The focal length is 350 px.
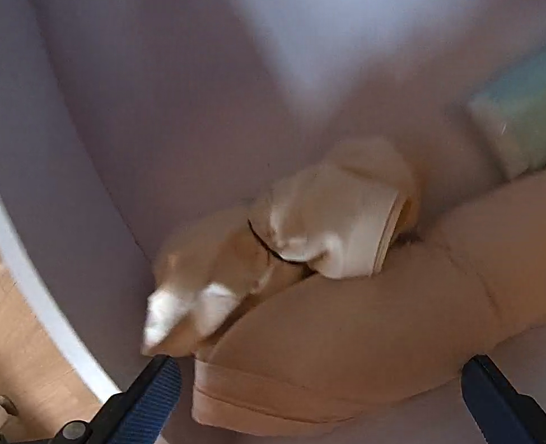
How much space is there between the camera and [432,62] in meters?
0.14

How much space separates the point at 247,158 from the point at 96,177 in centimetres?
8.9

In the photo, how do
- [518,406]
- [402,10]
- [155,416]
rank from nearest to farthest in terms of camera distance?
[518,406], [155,416], [402,10]

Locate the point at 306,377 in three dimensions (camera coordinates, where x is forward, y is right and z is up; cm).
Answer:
(11.8, 1.1, -5.7)

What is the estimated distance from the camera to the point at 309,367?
0.389 feet

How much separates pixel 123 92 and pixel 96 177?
49mm

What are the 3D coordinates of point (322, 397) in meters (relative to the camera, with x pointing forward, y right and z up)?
(0.117, 0.017, -0.066)

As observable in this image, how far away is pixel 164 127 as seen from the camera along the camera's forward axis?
0.16 metres

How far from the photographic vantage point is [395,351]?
0.12m

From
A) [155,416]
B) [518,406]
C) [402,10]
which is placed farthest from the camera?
[402,10]

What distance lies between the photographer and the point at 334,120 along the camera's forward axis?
152 millimetres

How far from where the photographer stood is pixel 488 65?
0.13 m

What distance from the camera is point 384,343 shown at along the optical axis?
11.7 centimetres

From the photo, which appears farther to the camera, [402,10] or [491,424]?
[402,10]

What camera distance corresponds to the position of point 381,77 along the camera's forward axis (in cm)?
14.4

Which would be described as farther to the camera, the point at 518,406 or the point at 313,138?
the point at 313,138

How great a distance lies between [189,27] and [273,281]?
130 millimetres

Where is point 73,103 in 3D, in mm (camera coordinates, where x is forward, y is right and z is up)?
(170, -119, 71)

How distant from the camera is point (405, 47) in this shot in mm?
139

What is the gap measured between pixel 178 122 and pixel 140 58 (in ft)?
0.14

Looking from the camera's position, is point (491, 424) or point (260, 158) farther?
point (260, 158)

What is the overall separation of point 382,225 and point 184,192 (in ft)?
0.33

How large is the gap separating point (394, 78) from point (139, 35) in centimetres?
13.3
